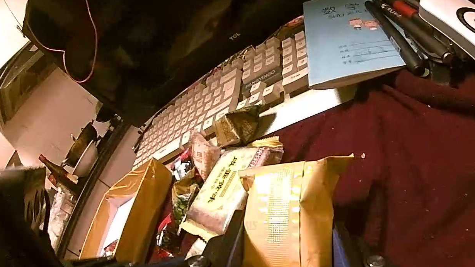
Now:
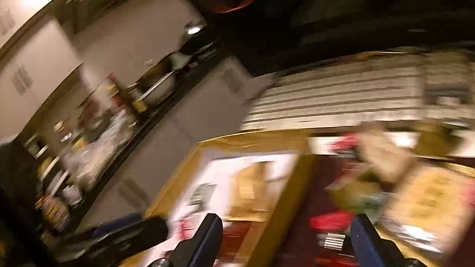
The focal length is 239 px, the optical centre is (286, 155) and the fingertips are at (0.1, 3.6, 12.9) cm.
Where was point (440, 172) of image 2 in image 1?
[232, 154]
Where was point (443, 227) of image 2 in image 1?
[228, 202]
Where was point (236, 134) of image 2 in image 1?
[121, 180]
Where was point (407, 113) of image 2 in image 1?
[221, 113]
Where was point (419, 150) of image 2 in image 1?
[219, 142]
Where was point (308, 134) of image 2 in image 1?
[165, 161]
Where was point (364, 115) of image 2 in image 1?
[195, 129]
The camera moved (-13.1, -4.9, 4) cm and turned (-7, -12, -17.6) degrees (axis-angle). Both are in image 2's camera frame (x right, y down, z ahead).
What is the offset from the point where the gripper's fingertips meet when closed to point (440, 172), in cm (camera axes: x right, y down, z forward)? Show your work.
In image 1: (232, 154)
Lens distortion: too large to triangulate
Estimated depth ≈ 17.6 cm
Right of the camera ≈ 13.3 cm
Down from the camera ≈ 1.5 cm
Offset = (right, down, depth) − fingertips = (13.3, 1.5, 17.6) − (0.1, 3.6, 12.9) = (13.2, -2.1, 4.7) cm
Between the fingers? no
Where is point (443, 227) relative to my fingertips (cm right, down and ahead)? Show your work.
In image 1: (228, 202)
Lens distortion: too large to triangulate
Estimated depth ≈ 14.6 cm
Right of the camera ≈ 11.9 cm
Down from the camera ≈ 5.4 cm
Offset = (right, down, depth) − fingertips = (11.9, 5.4, 14.6) − (0.1, 3.6, 12.9) = (11.8, 1.8, 1.7) cm
Between the fingers? no
